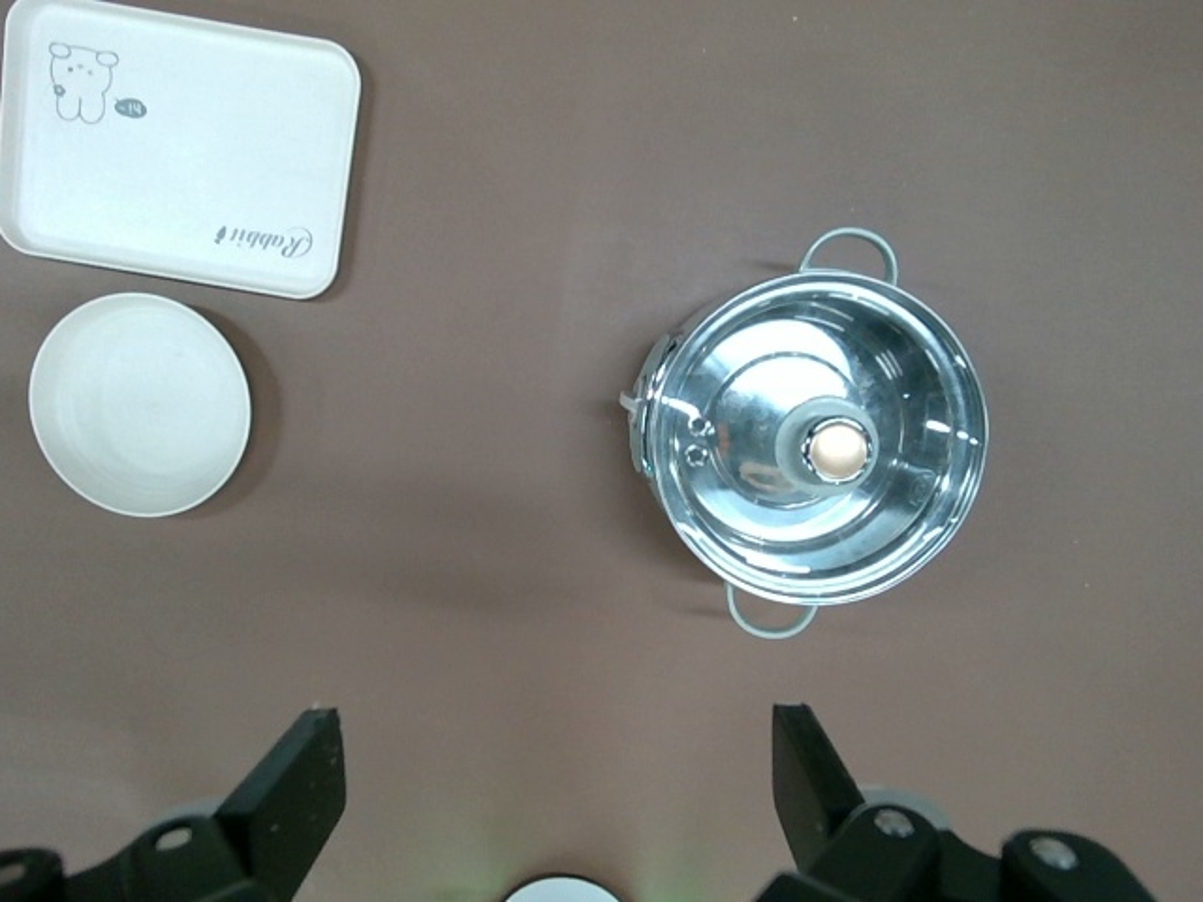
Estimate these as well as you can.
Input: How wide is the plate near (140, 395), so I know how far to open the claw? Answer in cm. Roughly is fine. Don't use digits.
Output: twenty centimetres
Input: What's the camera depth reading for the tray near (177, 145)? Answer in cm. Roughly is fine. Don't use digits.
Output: sixty-four centimetres
